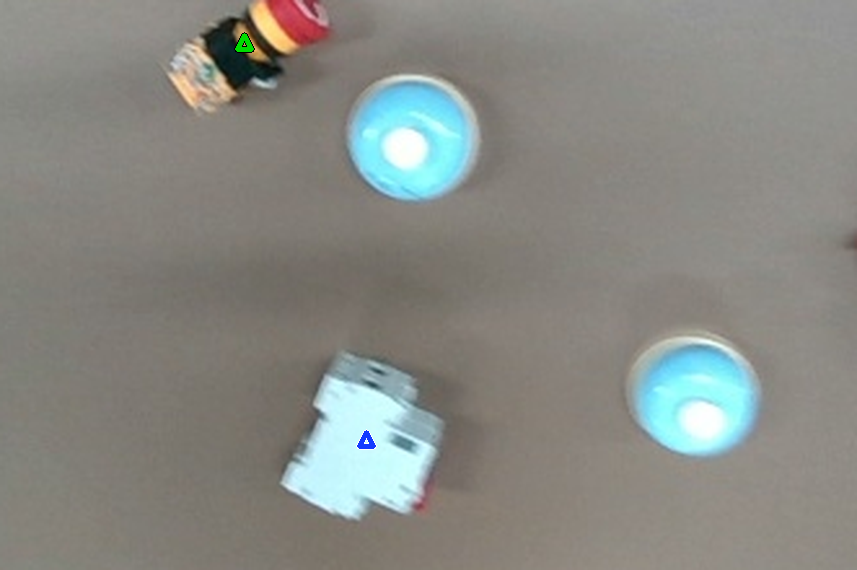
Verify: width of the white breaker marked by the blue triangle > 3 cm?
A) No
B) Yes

B) Yes

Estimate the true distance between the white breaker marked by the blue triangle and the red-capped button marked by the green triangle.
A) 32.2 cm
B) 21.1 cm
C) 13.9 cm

B) 21.1 cm

